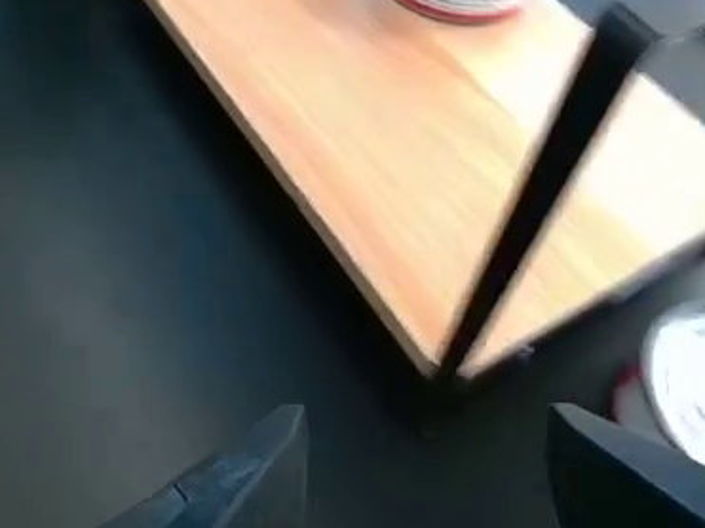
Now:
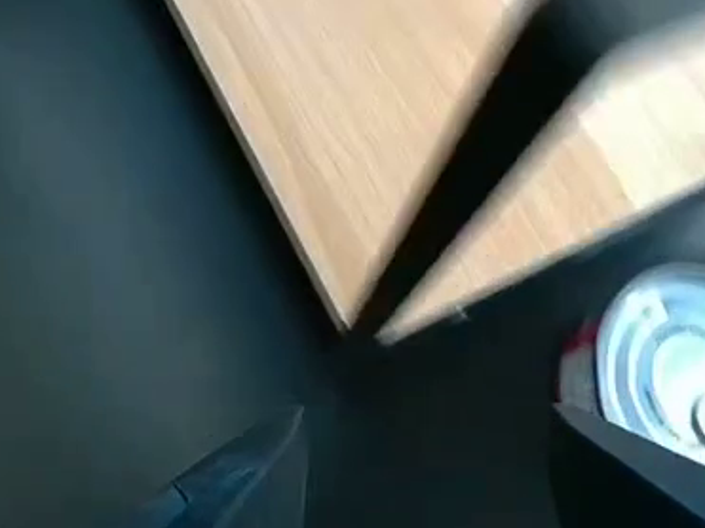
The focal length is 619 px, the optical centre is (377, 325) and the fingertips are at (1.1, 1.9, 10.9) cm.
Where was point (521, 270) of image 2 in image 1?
[571, 310]
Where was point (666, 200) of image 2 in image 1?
[682, 245]
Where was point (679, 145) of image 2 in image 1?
[680, 204]
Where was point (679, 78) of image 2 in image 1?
[668, 154]
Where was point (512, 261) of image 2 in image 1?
[562, 302]
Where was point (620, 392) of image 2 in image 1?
[674, 411]
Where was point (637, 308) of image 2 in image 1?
[674, 339]
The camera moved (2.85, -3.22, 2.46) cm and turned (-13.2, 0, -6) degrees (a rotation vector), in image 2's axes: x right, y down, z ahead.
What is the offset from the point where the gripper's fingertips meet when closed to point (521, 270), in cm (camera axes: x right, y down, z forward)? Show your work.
Same point in image 1: (571, 310)
Lens distortion: small
Without the rotation = (571, 310) rotated by (13.2, 0, 6) degrees = (585, 186)
Shift in y = 186 − 270 = -84 px
Pixels from centre = 186 − 325 = -139 px
Depth = (focal length × move down − pixels from centre × move ahead) ÷ shift = (619 × (-3.22) − (-139) × 2.46) ÷ (-84) = (-1993.18 − (-341.94)) ÷ (-84) = -1651.24 ÷ (-84) = 19.7 cm
Right of the camera = (x − centre x) × depth ÷ focal length = (521 − 377) × 19.7 ÷ 619 = 4.6 cm
Down from the camera = (y − centre y) × depth ÷ focal length = (270 − 325) × 19.7 ÷ 619 = -1.8 cm
Offset = (right, down, depth) − fingertips = (4.6, -1.8, 19.7) − (1.1, 1.9, 10.9) = (3.5, -3.7, 8.8) cm
Between the fingers? no
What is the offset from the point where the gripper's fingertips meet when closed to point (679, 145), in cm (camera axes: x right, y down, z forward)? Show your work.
Same point in image 1: (680, 204)
Lens distortion: small
Without the rotation = (680, 204) rotated by (13.2, 0, 6) degrees = (721, 82)
Shift in y = 82 − 145 = -63 px
Pixels from centre = 82 − 325 = -243 px
Depth = (focal length × move down − pixels from centre × move ahead) ÷ shift = (619 × (-3.22) − (-243) × 2.46) ÷ (-63) = (-1993.18 − (-597.78)) ÷ (-63) = -1395.4 ÷ (-63) = 22.1 cm
Right of the camera = (x − centre x) × depth ÷ focal length = (679 − 377) × 22.1 ÷ 619 = 10.8 cm
Down from the camera = (y − centre y) × depth ÷ focal length = (145 − 325) × 22.1 ÷ 619 = -6.4 cm
Offset = (right, down, depth) − fingertips = (10.8, -6.4, 22.1) − (1.1, 1.9, 10.9) = (9.7, -8.3, 11.2) cm
Between the fingers? no
